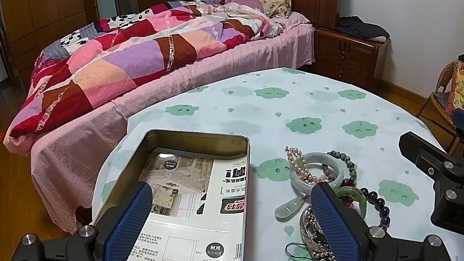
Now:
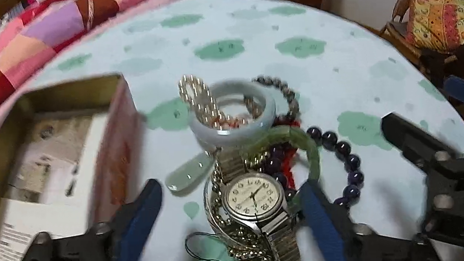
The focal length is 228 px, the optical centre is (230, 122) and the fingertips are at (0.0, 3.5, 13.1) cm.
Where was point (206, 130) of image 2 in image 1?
[301, 183]
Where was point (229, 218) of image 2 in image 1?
[316, 234]
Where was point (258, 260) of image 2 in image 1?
[329, 257]
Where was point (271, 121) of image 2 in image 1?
[340, 183]
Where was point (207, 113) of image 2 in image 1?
[302, 173]
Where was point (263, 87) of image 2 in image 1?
[336, 160]
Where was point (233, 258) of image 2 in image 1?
[313, 257]
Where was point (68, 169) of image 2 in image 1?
[196, 196]
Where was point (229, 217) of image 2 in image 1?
[315, 234]
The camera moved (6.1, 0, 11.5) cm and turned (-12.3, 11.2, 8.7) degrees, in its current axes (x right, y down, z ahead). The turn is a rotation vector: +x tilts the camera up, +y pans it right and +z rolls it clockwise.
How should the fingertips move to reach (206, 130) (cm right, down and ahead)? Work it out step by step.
Match in image 1: (301, 183)
Lens distortion: too large to triangulate
Estimated depth: about 17.4 cm
Right of the camera = (x - centre x) * depth / focal length = (206 - 230) * 17.4 / 228 = -1.8 cm
Down from the camera = (y - centre y) * depth / focal length = (130 - 122) * 17.4 / 228 = 0.6 cm
Offset = (right, down, depth) - fingertips = (-1.8, 0.6, 17.4) - (0.0, 3.5, 13.1) = (-1.8, -2.9, 4.3) cm
Between the fingers? no
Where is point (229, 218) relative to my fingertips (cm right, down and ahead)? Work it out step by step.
Match in image 1: (316, 234)
Lens distortion: too large to triangulate
Estimated depth: about 13.0 cm
Right of the camera: about 0.0 cm
Down from the camera: about 5.8 cm
Offset = (right, down, depth) - fingertips = (0.0, 5.8, 13.0) - (0.0, 3.5, 13.1) = (0.0, 2.3, -0.1) cm
Between the fingers? no
